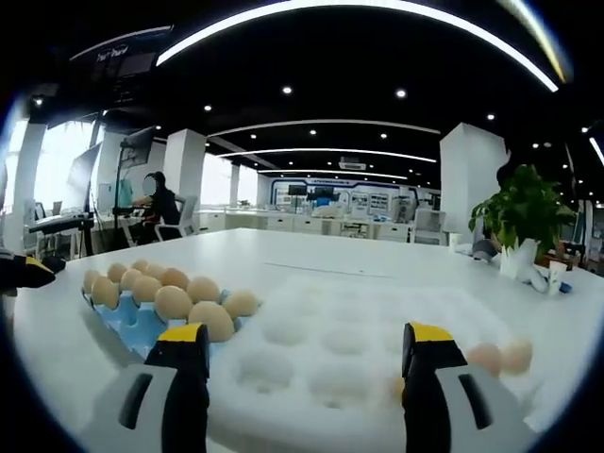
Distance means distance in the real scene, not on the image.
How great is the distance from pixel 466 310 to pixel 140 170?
5.676m

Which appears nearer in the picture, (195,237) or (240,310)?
(240,310)

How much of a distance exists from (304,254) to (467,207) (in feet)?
10.328

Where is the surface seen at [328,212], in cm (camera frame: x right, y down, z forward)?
(37.3, -33.7, 313.6)

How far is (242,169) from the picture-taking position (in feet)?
18.449

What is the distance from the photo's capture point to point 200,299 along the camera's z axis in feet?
0.617

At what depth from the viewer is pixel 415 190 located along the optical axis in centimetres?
534.8

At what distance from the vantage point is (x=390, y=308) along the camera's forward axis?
214 mm

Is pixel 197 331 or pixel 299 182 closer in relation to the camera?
pixel 197 331

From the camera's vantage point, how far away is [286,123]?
3.892 m

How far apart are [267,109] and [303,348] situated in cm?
423.0

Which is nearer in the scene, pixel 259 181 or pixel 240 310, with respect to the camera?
pixel 240 310

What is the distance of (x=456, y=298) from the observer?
224mm

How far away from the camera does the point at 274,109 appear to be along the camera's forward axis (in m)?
3.368

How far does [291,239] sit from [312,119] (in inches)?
148.32

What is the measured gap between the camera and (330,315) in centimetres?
19.9

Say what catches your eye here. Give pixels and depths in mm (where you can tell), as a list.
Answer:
- blue egg tray (142, 326)
- white tray (359, 363): 123 mm

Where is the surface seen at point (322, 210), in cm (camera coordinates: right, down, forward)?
(26.6, -36.3, 310.1)
